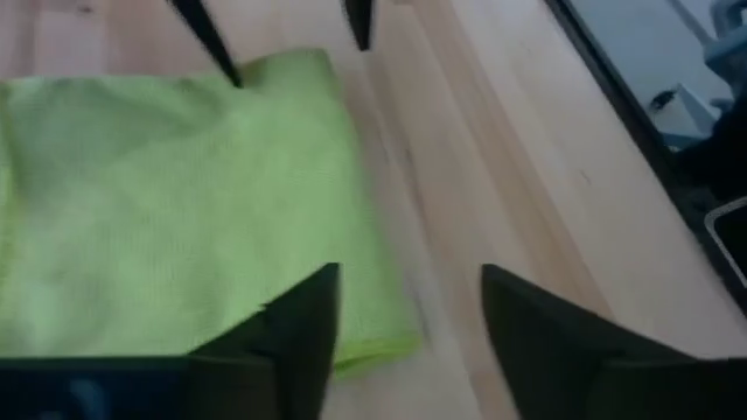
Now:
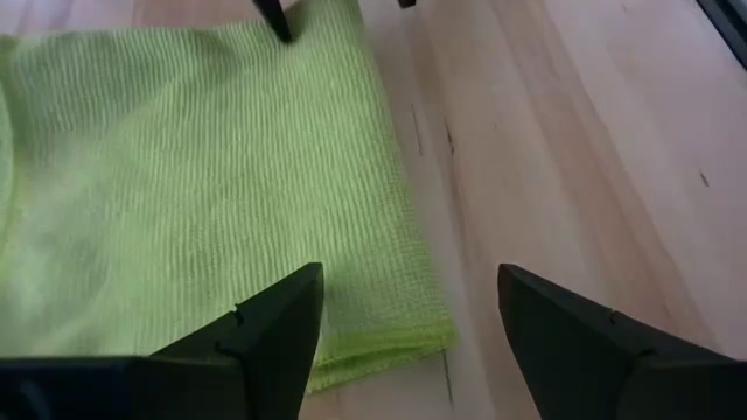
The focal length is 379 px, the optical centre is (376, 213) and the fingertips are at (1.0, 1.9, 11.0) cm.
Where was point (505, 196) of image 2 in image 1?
[456, 199]
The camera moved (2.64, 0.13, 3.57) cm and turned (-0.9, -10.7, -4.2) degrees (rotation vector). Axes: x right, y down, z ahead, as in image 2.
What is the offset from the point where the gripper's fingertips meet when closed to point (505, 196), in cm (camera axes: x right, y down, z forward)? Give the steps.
In image 1: (456, 199)
Lens distortion: small
Corrected for the turn = (456, 199) rotated by (0.9, 10.7, 4.2) degrees = (535, 201)
Parallax in x = 535 - 505 = 30 px
Pixels from centre = 535 - 376 = 159 px
Depth = (focal length * move right - pixels from centre * move ahead) / parallax = (379 * 2.64 - 159 * 3.57) / 30 = (1000.56 - 567.63) / 30 = 432.93 / 30 = 14.4 cm
Right of the camera = (x - centre x) * depth / focal length = (505 - 376) * 14.4 / 379 = 4.9 cm
Down from the camera = (y - centre y) * depth / focal length = (196 - 213) * 14.4 / 379 = -0.6 cm
Offset = (right, down, depth) - fingertips = (4.9, -0.6, 14.4) - (1.0, 1.9, 11.0) = (3.9, -2.5, 3.4) cm
Would closing now pinch that exact spot? no
